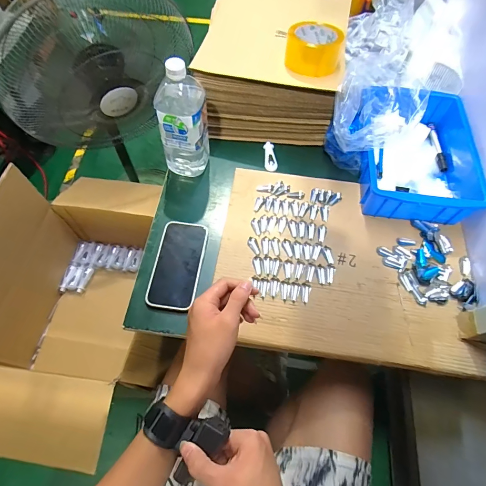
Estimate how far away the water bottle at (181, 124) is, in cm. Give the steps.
Edges: (175, 57), (186, 177)
Actual size ≈ 22.5 cm
Apparent size = √((186 − 175)² + (177 − 57)²) = 121 px
Focal length ≈ 330 px
Depth = focal length × actual size / apparent size = 330 × 22.5 / 121 = 61.4 cm
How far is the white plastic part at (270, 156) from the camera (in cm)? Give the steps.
Edges: (266, 141), (272, 172)
Actual size ≈ 6.8 cm
Apparent size = √((272 − 266)² + (172 − 141)²) = 32 px
Depth = focal length × actual size / apparent size = 330 × 6.8 / 32 = 70.1 cm
